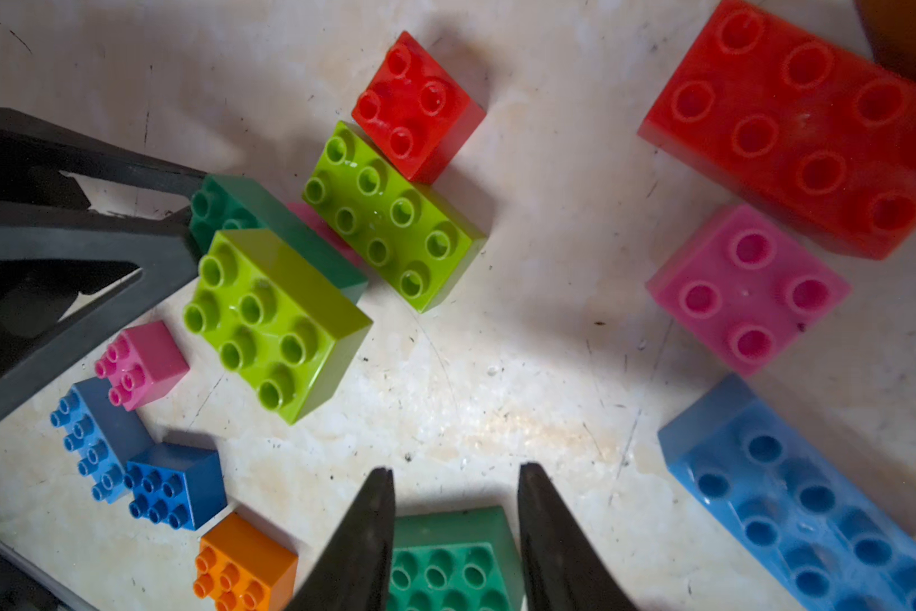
If I want the fingers aimed exactly at the small glossy red block @ x=416, y=114, how do I shift them without going forward, in cm? -> Left: 1.2 centimetres; up: 7.9 centimetres.
From the tips of the fingers, how far forward along the approach axis is the small glossy red block @ x=416, y=114, in cm? -> 7.2 centimetres.
fingertips to the long green block @ x=416, y=240 under 16 centimetres? -> Yep.
